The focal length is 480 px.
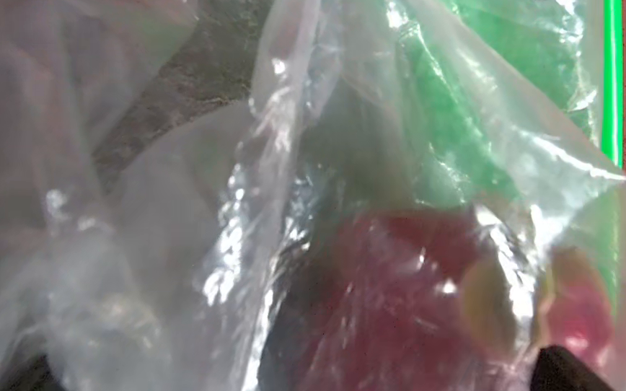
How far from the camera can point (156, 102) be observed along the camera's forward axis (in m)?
0.117

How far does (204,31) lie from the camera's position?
127 mm

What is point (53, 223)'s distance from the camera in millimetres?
99

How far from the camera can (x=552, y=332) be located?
0.162 m

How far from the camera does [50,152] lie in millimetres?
96
